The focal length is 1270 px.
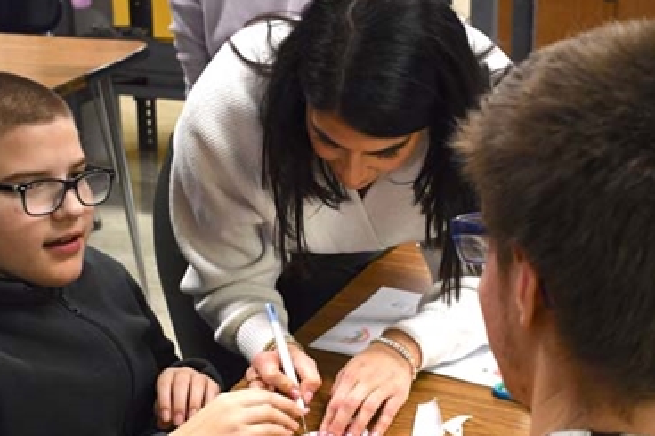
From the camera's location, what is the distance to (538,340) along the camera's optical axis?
857 millimetres

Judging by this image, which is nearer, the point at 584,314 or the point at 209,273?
the point at 584,314

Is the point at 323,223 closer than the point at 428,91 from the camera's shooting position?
No

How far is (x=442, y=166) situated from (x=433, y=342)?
240 millimetres

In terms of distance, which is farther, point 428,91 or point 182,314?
point 182,314

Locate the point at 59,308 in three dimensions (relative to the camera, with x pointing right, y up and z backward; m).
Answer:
(-0.32, -0.11, -1.52)

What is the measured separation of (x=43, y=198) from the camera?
4.95ft

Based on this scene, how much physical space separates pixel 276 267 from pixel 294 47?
1.27 feet

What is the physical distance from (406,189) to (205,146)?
29cm

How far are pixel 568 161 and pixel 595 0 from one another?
529cm

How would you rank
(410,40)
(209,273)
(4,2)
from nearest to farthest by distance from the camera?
(410,40) → (209,273) → (4,2)

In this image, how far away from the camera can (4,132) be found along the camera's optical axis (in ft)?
4.95

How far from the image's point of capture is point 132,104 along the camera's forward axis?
5.78 m

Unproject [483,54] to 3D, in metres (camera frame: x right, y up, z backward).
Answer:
(0.21, 0.22, -1.70)

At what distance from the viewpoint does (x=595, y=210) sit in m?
0.77

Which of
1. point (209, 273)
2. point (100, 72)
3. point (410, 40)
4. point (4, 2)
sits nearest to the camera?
point (410, 40)

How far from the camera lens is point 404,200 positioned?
1.80 meters

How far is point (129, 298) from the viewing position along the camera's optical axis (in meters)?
1.69

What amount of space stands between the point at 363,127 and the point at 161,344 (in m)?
0.41

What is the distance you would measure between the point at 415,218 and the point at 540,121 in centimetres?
103

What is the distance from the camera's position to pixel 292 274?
1967mm

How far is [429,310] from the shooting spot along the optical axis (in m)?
1.71

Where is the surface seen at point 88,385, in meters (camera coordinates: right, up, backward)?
(-0.28, -0.20, -1.50)
